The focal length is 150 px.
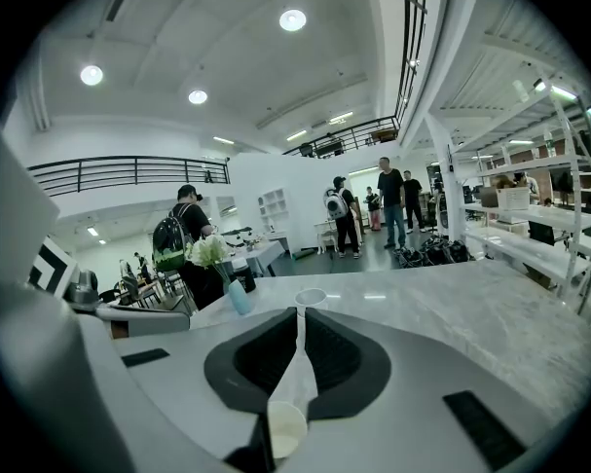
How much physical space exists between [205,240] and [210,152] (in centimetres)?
562.0

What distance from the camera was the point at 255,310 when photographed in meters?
0.483

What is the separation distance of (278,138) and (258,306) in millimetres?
6827

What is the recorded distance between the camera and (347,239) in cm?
335.5

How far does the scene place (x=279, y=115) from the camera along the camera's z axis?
493.0 centimetres

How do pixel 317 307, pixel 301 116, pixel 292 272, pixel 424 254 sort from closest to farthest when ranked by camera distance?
pixel 317 307 → pixel 424 254 → pixel 292 272 → pixel 301 116

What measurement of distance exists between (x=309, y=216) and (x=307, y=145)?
2981 millimetres

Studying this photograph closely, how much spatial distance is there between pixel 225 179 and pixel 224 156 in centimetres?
109.9

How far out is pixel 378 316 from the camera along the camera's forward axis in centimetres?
31.1

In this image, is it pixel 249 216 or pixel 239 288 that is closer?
pixel 239 288

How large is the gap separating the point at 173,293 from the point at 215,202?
281.1 centimetres

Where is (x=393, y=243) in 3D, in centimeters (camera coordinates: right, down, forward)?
(206.5, 15.1, 273.4)

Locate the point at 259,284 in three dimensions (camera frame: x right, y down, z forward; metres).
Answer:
(-0.183, 0.243, 0.714)

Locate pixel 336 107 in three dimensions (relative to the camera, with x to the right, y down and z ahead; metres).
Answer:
(1.479, -4.830, 4.338)

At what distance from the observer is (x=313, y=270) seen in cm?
264.6

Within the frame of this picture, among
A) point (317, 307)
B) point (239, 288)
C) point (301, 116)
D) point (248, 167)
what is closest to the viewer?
point (317, 307)

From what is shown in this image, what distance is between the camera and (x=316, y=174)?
355.0 cm

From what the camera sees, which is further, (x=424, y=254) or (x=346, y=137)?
(x=346, y=137)

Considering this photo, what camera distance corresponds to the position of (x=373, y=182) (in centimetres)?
451.8

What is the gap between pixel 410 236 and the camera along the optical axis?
2.961m

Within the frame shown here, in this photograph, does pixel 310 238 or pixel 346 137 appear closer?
pixel 310 238

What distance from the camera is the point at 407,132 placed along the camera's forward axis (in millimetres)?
2751

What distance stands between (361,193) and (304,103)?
403.5cm
